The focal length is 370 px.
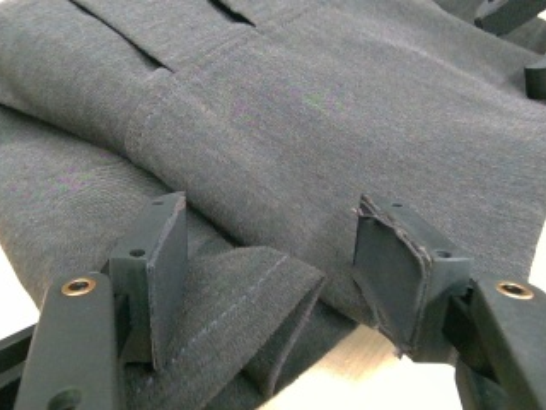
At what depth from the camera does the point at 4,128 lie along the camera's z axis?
130 mm

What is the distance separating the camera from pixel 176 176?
0.117 m

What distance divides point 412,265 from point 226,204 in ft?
0.190

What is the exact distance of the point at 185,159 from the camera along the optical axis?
0.117 meters

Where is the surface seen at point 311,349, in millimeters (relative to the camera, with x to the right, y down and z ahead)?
(10, 39, 101)

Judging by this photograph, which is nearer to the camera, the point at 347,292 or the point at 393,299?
the point at 393,299

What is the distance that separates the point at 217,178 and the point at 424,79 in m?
0.129

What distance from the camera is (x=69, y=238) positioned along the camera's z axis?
101 millimetres

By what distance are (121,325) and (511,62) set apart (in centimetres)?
22.9

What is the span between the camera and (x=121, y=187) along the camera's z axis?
118mm

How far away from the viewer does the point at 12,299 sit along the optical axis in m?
0.118

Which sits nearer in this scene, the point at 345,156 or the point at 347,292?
the point at 347,292

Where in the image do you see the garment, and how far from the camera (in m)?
(290, 110), 0.150 m

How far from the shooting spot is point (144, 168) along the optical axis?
123 millimetres

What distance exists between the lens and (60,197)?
0.111 m

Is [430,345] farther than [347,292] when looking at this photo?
No

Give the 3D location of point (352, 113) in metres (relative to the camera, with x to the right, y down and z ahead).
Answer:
(0.034, -0.039, 0.163)

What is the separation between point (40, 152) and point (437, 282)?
13.0 cm
